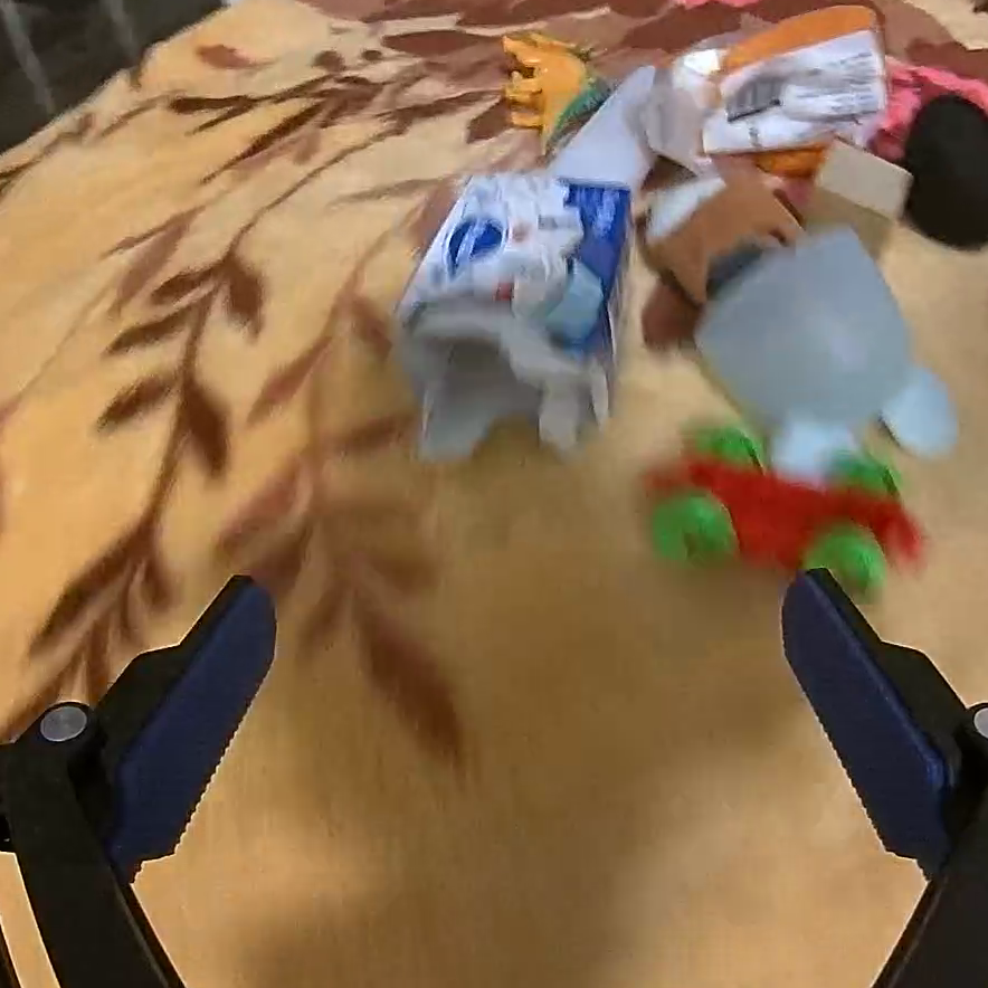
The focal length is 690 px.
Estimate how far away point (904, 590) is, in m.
0.150
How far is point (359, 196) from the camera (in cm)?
29.2
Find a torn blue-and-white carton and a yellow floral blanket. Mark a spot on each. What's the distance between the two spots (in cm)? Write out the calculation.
Torn blue-and-white carton: at (512, 302), depth ≈ 18.2 cm
Yellow floral blanket: at (530, 847), depth ≈ 12.0 cm
Offset in the image plane ≈ 11.8 cm
Depth offset = 18.2 - 12.0 = 6.2 cm
Total distance = sqrt(offset in the image plane^2 + depth offset^2) = sqrt(11.8^2 + 6.2^2) = 13.3 cm
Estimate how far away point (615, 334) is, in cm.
20.5
